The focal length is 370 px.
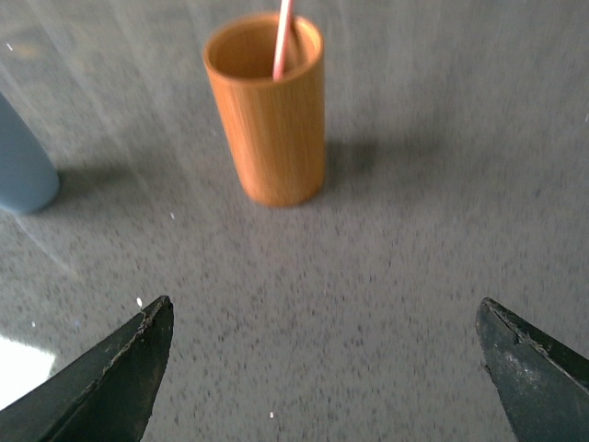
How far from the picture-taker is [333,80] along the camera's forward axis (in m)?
0.42

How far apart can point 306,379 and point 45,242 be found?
25.4 centimetres

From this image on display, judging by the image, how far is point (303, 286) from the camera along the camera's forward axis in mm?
282

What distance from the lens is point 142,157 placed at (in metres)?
0.37

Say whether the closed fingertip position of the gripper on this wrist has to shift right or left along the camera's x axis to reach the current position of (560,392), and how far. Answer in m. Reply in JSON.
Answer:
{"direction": "right", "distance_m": 0.045}

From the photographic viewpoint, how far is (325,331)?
263 millimetres

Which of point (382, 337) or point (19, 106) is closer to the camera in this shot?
point (382, 337)

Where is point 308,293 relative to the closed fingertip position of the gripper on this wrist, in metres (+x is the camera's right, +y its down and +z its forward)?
(0.003, 0.030, 0.179)

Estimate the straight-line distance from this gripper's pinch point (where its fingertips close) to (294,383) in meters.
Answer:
0.17

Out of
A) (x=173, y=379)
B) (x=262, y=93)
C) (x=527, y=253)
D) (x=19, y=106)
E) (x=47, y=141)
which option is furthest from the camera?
(x=19, y=106)

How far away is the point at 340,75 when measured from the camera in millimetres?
420

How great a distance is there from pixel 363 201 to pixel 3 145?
291mm

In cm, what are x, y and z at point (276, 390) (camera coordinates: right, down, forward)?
(-1.2, 11.1, 24.3)

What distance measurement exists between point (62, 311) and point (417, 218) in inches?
11.64

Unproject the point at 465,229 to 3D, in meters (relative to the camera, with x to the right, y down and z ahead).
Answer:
(0.141, 0.004, 0.302)

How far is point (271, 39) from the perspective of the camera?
0.27m

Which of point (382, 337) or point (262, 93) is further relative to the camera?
point (382, 337)

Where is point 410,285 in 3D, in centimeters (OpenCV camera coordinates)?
(8.9, 4.7, 27.8)

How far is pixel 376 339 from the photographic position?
0.26 m

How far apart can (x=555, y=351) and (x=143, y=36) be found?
0.56m

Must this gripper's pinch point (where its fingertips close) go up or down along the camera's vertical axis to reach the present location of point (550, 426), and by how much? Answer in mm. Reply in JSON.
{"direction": "down", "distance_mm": 19}

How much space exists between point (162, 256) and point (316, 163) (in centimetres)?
14.9

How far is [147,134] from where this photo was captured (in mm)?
386

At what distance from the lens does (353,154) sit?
0.35 meters

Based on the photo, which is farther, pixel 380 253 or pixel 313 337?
pixel 380 253

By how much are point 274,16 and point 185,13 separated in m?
0.33

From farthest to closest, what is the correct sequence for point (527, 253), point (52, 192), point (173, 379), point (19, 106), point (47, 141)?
point (19, 106) > point (47, 141) > point (52, 192) > point (527, 253) > point (173, 379)
